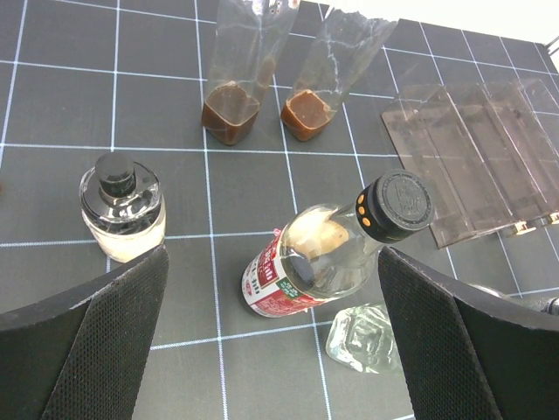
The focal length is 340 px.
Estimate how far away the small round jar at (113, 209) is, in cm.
25.9
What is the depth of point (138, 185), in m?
0.256
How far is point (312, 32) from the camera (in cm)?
55.1
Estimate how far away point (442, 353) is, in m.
0.094
